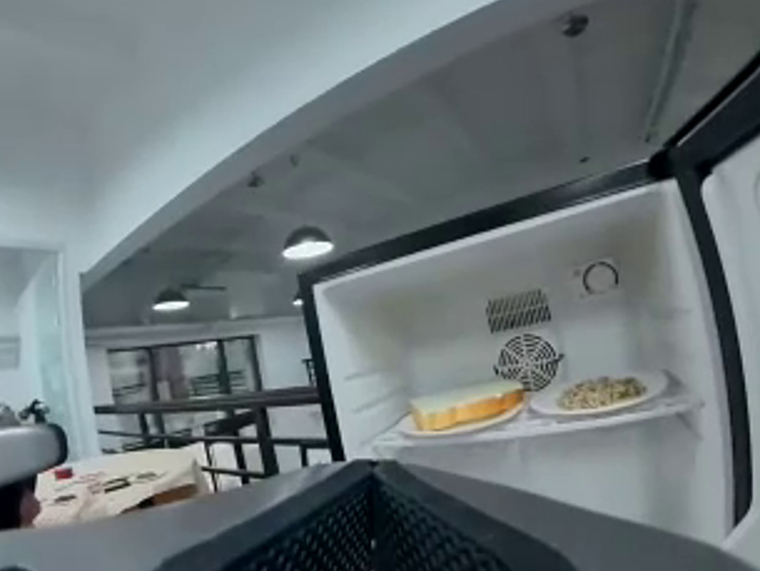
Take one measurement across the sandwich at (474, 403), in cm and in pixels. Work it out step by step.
Real size ≈ 13.0 cm
Endpoints: (411, 419), (523, 392)
Size in the image = √((523 − 411)² + (419 − 392)²) = 115 px
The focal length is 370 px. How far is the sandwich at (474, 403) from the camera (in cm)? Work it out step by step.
Distance = focal length × real size ÷ size in the image = 370 × 13.0 ÷ 115 = 41.8 cm
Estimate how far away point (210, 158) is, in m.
1.866
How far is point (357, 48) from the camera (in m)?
1.396
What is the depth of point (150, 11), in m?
2.164
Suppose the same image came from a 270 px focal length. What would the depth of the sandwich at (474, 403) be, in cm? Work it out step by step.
Distance = focal length × real size ÷ size in the image = 270 × 13.0 ÷ 115 = 30.5 cm
